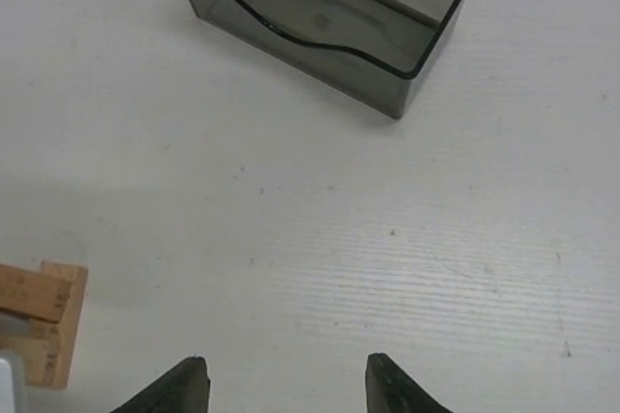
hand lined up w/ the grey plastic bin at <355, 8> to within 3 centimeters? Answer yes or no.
no
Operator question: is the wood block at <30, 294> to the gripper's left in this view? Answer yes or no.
yes
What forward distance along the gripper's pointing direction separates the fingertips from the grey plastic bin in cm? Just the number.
29.6
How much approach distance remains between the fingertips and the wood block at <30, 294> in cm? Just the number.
13.5
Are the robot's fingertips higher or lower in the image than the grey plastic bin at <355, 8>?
lower
